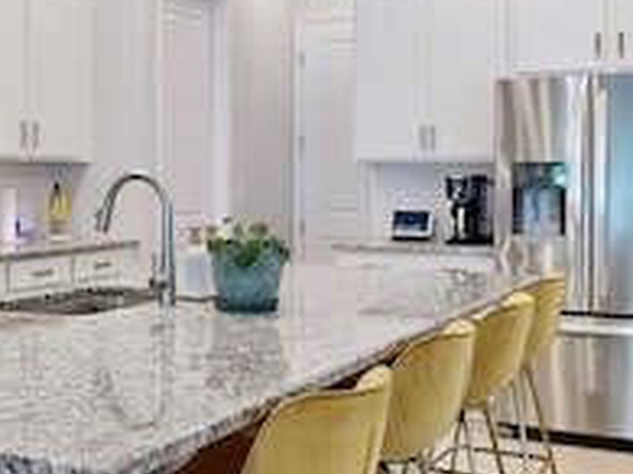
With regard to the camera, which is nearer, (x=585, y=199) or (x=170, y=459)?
(x=170, y=459)

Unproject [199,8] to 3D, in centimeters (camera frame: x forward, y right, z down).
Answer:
(621, -72, -139)

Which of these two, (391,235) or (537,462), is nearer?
(537,462)

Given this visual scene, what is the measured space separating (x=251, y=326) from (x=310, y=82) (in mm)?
4935

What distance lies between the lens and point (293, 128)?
720 cm

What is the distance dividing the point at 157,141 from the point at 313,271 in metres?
2.15

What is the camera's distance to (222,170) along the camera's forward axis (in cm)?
636

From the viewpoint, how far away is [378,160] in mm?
5767

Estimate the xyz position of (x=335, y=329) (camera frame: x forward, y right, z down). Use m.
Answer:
(2.38, 0.03, 0.20)

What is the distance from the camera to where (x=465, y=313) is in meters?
2.73

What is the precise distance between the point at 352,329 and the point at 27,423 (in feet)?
3.60

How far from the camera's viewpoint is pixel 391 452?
2193 mm

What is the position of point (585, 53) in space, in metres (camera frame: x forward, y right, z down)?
(5.28, 1.29, -0.91)

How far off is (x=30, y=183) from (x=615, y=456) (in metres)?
3.19

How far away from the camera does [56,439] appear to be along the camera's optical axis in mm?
1311

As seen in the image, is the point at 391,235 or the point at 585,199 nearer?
the point at 585,199

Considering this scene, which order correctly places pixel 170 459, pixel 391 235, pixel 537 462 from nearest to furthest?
1. pixel 170 459
2. pixel 537 462
3. pixel 391 235

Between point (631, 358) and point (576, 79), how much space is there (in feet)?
4.19

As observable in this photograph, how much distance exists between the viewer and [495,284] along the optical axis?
3387mm

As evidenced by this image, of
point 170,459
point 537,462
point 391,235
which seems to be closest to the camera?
point 170,459

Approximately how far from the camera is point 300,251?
7122 mm

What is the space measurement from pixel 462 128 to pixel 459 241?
0.60 meters

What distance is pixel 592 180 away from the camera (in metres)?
4.91
